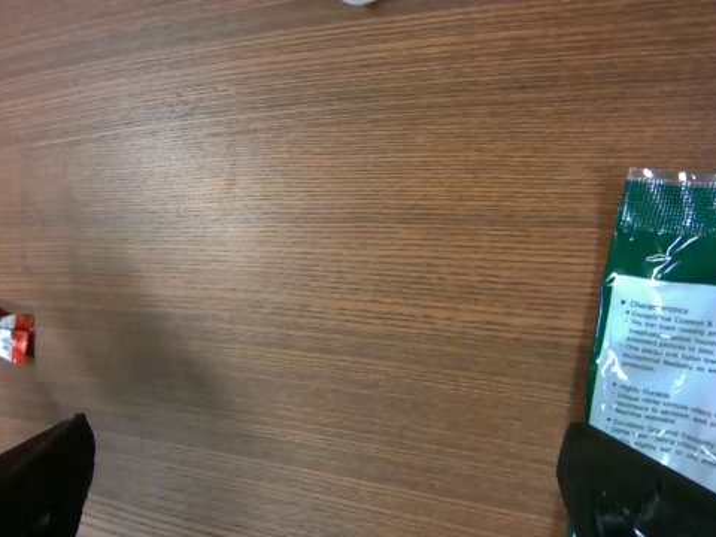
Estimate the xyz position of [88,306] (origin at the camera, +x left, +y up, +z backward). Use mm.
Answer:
(169, -24, -292)

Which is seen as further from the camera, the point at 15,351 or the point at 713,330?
the point at 15,351

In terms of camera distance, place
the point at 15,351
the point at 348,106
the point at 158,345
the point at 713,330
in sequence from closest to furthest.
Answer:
the point at 713,330 < the point at 348,106 < the point at 158,345 < the point at 15,351

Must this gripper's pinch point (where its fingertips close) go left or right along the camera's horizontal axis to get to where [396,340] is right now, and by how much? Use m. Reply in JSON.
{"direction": "right", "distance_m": 0.025}

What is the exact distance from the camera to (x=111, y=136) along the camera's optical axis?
11.11 inches

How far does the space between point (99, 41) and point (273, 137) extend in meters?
0.134

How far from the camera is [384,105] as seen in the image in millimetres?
240

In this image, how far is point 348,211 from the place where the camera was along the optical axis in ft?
0.810

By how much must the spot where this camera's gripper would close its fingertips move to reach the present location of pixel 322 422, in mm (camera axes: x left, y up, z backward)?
(12, -47, -161)

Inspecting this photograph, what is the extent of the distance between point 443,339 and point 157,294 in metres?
0.166

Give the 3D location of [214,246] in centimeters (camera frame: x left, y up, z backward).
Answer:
(8.1, 1.2, -26.7)

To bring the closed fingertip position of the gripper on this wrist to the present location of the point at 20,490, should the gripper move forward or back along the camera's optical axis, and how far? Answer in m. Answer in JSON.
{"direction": "back", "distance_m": 0.025}

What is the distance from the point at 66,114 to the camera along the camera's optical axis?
29.0 cm

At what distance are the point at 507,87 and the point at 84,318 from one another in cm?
27.5

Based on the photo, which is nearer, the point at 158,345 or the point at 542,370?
the point at 542,370

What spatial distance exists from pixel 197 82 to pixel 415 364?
0.194 metres

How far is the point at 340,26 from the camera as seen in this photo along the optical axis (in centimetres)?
24.3

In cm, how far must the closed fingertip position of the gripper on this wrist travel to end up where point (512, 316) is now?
15.6

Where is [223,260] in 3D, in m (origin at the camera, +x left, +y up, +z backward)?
(0.076, 0.005, -0.266)

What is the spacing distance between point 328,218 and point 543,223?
102 millimetres

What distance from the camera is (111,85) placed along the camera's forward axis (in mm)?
281

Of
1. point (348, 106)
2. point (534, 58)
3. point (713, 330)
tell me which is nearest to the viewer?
point (713, 330)

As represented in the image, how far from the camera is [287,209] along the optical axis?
25.5 cm

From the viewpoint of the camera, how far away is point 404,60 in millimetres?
236

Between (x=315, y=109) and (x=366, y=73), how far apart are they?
0.031m

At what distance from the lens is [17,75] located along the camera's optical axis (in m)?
0.299
